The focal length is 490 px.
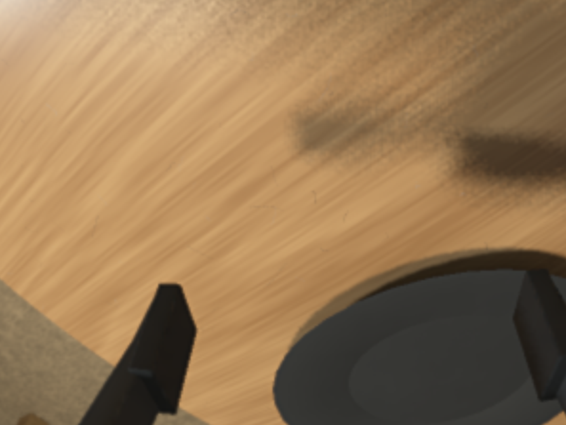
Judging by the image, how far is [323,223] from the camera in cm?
22.3

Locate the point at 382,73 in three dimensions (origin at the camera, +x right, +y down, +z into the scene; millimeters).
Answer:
(37, -52, 178)

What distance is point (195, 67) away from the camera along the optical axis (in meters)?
0.183

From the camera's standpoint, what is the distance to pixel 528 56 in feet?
0.550

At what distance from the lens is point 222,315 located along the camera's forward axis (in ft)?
0.873

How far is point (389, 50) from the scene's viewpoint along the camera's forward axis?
17.2 centimetres

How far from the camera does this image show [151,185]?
21.8 centimetres

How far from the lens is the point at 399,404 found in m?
0.305

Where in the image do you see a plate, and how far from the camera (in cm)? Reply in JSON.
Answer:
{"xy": [424, 370], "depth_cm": 28.1}

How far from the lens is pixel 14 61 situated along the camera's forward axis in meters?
0.188
